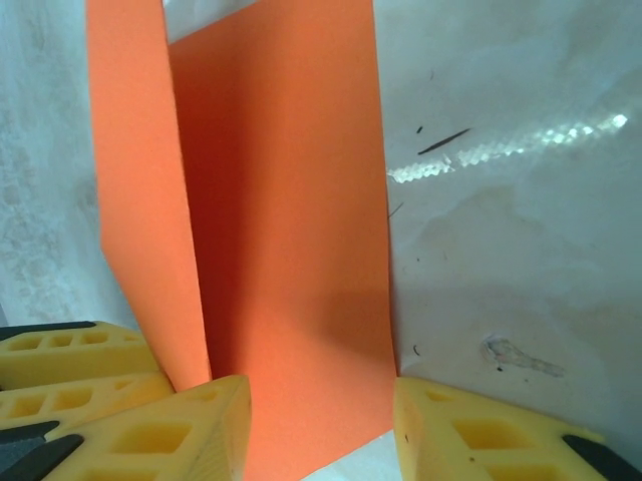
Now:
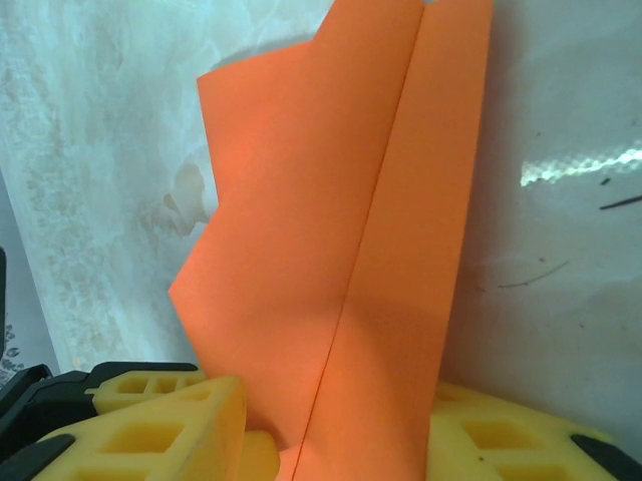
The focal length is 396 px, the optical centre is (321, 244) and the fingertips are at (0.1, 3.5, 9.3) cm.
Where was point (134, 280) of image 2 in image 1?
[79, 263]
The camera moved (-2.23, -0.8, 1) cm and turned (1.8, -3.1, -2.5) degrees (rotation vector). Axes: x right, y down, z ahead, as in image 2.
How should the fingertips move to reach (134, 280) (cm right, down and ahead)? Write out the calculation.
Match in image 1: (79, 263)
Lens distortion: small
With the camera's turn undone = (79, 263) rotated by (-1.8, 3.1, 2.5) degrees = (106, 265)
Shift in x = 106 - 134 = -28 px
Pixels from centre = 106 - 321 = -215 px
Depth = (focal length · move right - pixels from centre · move ahead) / shift = (396 · (-2.23) - (-215) · 1) / (-28) = (-883.08 - (-215)) / (-28) = -668.08 / (-28) = 23.9 cm
Right of the camera = (x - centre x) · depth / focal length = (134 - 321) · 23.9 / 396 = -11.3 cm
Down from the camera = (y - centre y) · depth / focal length = (280 - 244) · 23.9 / 396 = 2.2 cm
From the fingertips = (right, down, depth) - fingertips = (-11.3, 2.2, 23.9) - (0.1, 3.5, 9.3) = (-11.4, -1.3, 14.6) cm
Would the fingertips close on that exact spot? no
